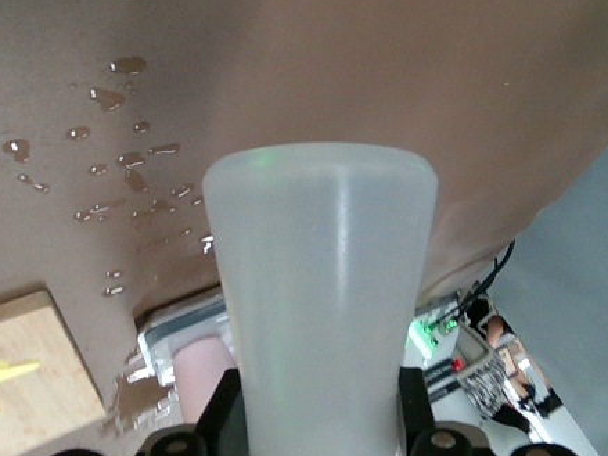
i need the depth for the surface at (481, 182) roughly 71.3 cm
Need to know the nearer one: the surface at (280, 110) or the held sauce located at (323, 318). the held sauce located at (323, 318)
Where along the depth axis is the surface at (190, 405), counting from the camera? roughly 55.2 cm
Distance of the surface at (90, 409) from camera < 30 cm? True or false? false
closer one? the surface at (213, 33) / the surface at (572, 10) the surface at (213, 33)
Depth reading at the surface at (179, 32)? roughly 29.3 cm
